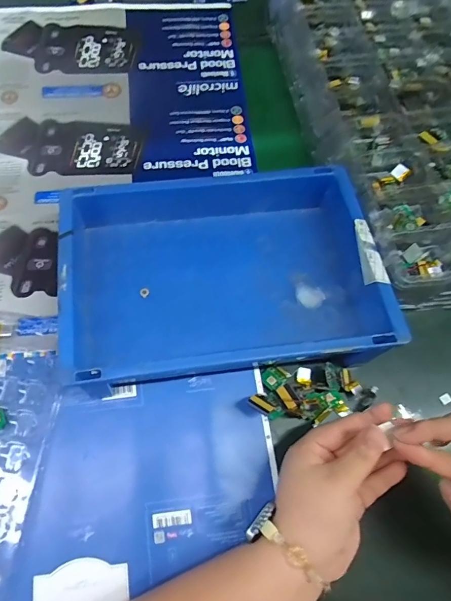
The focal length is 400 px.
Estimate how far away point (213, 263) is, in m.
0.370
